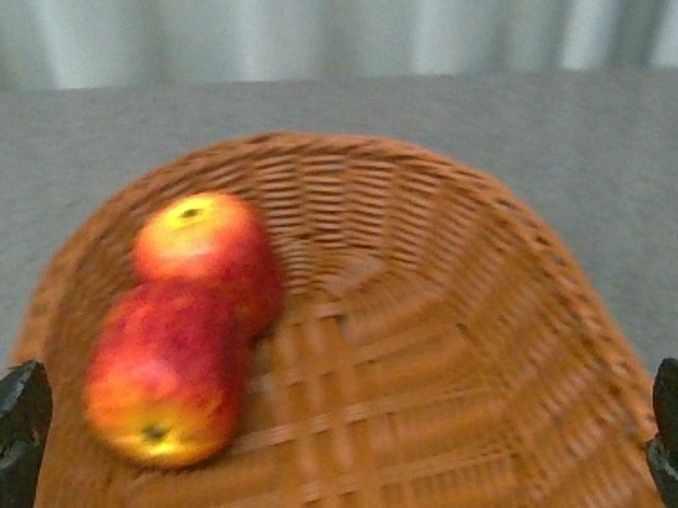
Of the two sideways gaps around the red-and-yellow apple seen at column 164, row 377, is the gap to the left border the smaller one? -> yes
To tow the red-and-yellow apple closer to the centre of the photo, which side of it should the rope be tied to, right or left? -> right
